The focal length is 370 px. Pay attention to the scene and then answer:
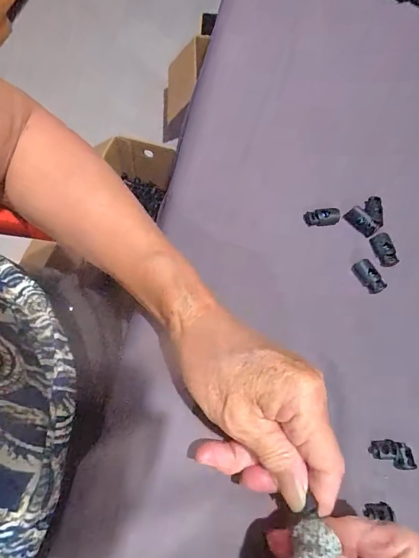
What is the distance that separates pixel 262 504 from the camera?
0.22 meters

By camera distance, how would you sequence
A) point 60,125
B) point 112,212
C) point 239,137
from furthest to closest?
point 239,137 → point 60,125 → point 112,212

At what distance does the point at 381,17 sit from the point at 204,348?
62.8 centimetres

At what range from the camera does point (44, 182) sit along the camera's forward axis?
26.4 centimetres

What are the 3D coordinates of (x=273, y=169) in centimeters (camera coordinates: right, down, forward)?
(18.4, -31.3, 105.2)

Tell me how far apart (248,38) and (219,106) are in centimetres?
24.5

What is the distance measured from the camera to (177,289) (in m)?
0.22

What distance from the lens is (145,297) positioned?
23.8 centimetres

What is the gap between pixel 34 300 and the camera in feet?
0.99

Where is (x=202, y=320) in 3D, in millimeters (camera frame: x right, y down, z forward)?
(-4, 24, 211)

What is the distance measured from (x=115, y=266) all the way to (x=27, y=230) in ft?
0.42

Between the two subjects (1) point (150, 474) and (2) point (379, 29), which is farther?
(2) point (379, 29)

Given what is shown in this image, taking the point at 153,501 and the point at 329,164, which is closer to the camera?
the point at 153,501

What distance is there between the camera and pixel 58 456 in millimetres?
243

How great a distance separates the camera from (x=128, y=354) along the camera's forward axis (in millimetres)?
258

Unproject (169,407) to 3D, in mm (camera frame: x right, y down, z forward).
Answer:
(-26, 84, 240)

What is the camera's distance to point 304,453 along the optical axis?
193 mm

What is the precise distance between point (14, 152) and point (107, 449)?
0.21 metres

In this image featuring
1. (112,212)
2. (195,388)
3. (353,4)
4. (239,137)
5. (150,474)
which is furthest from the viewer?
(239,137)

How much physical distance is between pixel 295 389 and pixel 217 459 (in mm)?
65

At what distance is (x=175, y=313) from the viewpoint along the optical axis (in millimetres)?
218

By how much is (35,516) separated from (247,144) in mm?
939

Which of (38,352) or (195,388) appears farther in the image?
(38,352)
